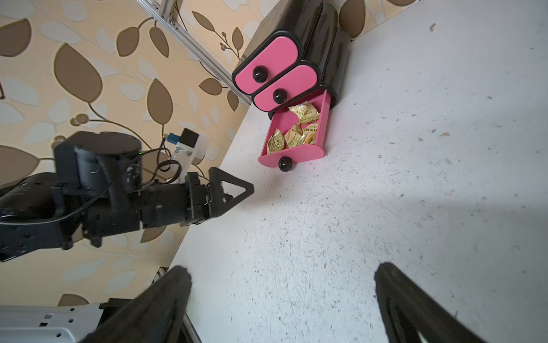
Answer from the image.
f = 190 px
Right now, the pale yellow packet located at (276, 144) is 373 mm from the gripper tips.
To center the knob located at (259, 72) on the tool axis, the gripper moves 41 mm to the left and 77 mm up.
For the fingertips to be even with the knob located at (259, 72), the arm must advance 366 mm.
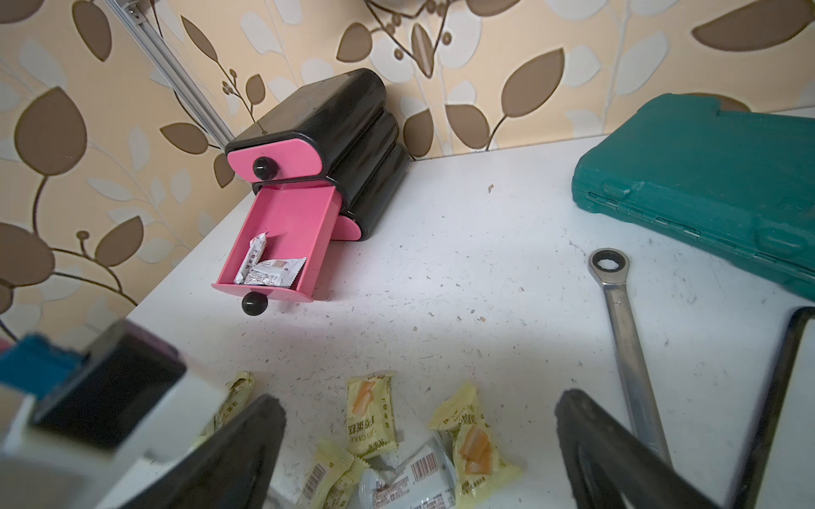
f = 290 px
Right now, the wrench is 223 mm from the gripper tips.
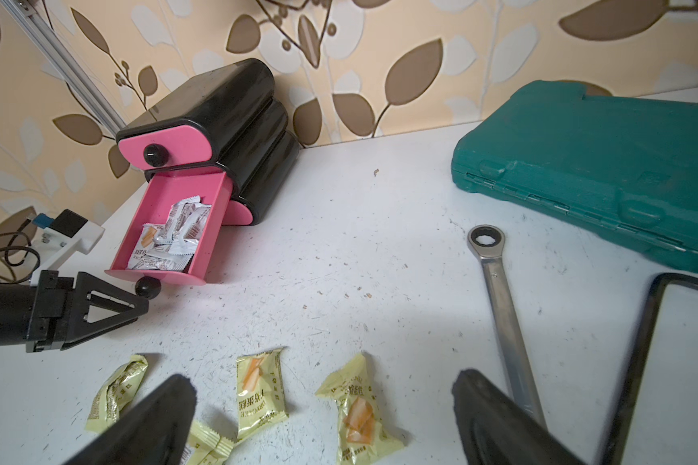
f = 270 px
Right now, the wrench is 210 mm from the gripper tips.
